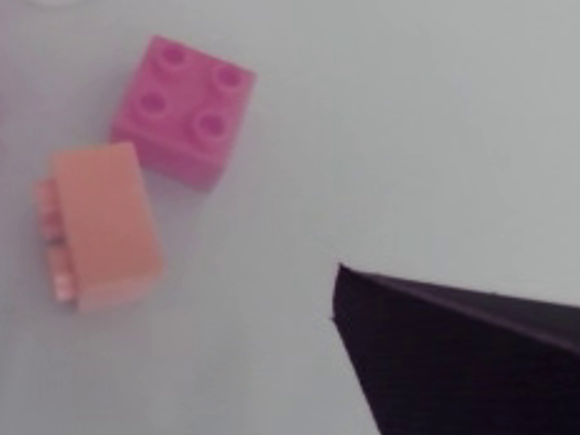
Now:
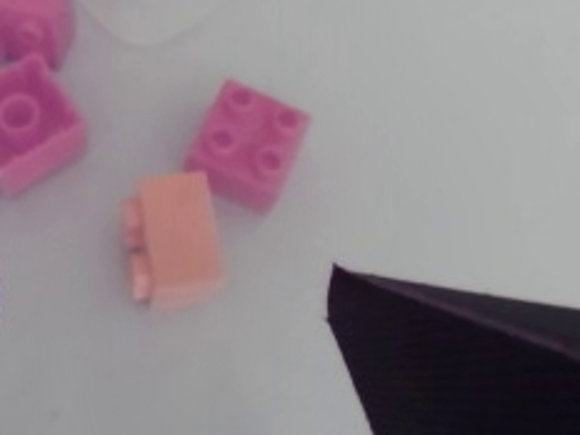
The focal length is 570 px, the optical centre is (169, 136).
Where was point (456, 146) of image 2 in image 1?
[418, 103]
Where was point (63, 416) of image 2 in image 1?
out of view
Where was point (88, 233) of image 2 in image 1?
[1, 225]
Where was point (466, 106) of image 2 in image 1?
[425, 60]
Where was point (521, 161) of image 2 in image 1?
[489, 118]
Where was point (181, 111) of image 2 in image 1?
[103, 76]
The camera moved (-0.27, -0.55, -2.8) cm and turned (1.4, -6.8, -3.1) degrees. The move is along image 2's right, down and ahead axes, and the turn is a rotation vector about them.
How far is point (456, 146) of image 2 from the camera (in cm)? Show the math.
Same point in image 1: (418, 103)
Lens distortion: too large to triangulate
Estimated depth ≈ 20.3 cm
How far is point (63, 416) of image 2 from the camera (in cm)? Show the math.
Same point in image 1: out of view, so can't triangulate
Estimated depth ≈ 15.1 cm
